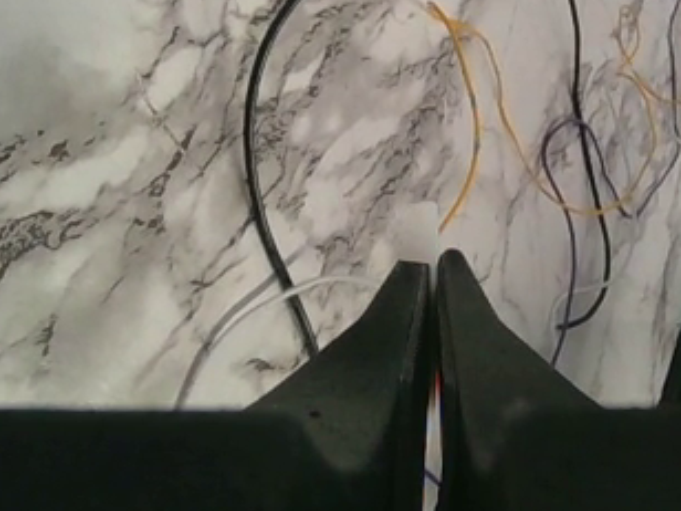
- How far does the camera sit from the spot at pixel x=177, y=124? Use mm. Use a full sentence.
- The spot at pixel x=177, y=124 is at a depth of 204 mm.
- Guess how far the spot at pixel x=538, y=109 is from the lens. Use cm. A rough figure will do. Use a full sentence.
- The camera sees the spot at pixel x=538, y=109 at a depth of 37 cm.
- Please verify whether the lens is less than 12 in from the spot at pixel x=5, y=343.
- yes
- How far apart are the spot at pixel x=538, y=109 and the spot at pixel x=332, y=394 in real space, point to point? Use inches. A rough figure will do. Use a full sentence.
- distance from the spot at pixel x=538, y=109 to the spot at pixel x=332, y=394 is roughly 12 in
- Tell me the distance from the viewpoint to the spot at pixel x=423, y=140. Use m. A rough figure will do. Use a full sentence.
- Measured from the camera, the spot at pixel x=423, y=140 is 0.29 m away.
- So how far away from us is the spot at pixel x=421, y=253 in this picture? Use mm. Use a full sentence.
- The spot at pixel x=421, y=253 sits 293 mm from the camera.
